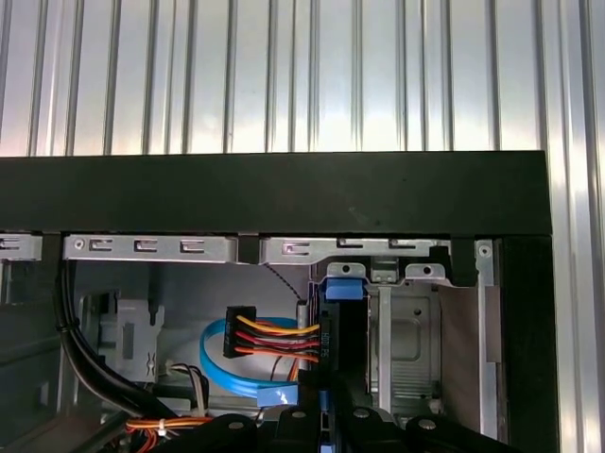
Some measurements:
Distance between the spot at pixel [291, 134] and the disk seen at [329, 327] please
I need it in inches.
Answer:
8.7 in or so.
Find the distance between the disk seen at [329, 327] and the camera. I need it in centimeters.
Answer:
Estimated at 16.9 cm.
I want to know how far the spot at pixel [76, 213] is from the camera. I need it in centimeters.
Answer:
17.0 cm, roughly.
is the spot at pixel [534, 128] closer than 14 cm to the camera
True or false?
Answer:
False
